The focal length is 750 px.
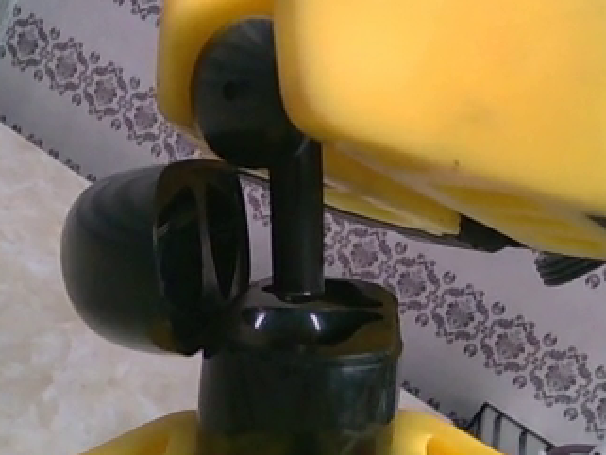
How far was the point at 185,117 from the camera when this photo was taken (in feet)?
0.26

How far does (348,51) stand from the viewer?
0.07 meters

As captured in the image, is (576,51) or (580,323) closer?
(576,51)

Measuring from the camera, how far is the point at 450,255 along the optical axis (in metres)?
0.78

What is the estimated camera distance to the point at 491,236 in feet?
0.42

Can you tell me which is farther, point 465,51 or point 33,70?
point 33,70

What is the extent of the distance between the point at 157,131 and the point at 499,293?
1.380 ft

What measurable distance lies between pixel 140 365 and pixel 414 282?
1.090 feet

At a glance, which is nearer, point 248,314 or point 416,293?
point 248,314

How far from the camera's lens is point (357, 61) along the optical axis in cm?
6.5

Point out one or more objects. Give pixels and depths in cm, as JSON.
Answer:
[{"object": "black charging case", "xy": [295, 444], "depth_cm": 6.9}, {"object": "black earbud", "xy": [301, 212], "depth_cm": 7.8}]

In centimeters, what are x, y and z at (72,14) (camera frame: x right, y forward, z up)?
(-27.2, 85.7, 25.2)

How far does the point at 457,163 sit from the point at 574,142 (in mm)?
11

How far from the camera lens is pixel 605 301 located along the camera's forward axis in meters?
0.75

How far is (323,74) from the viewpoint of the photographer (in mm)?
65

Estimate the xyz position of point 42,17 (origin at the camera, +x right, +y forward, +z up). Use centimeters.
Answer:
(-31.3, 87.1, 25.1)

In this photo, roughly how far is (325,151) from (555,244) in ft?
0.11

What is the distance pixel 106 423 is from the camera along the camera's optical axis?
0.51 metres
